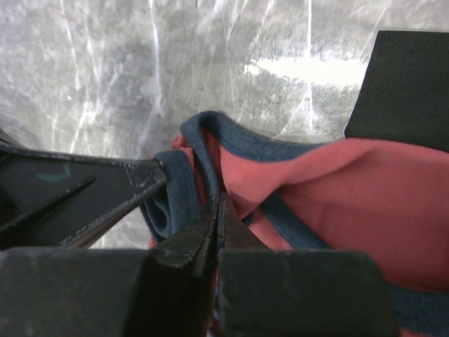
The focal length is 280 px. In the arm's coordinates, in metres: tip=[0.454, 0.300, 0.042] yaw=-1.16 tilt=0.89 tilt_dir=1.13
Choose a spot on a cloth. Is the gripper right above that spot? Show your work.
Cloth: at (403, 101)
Where the gripper would land: (243, 191)
Offset right in the image: about 0.076 m
Offset up in the image: about 0.053 m
Image right, in the arm's axes = (cos(yaw), sin(yaw)) = (cos(-1.16), sin(-1.16)) = (0.399, -0.917)
Image up, in the arm's axes = (-sin(yaw), cos(yaw)) = (0.917, 0.399)
Move = offset right * image right + offset up * image up = 0.076 * (0.399, -0.917) + 0.053 * (0.917, 0.399) = (0.079, -0.049) m
New position = tip + move = (0.454, 0.300) + (0.079, -0.049) = (0.533, 0.251) m
Length of the move = sqrt(0.079^2 + (-0.049)^2) = 0.093 m
Lined up (within 0.02 m)? 0.093 >= 0.02, so no
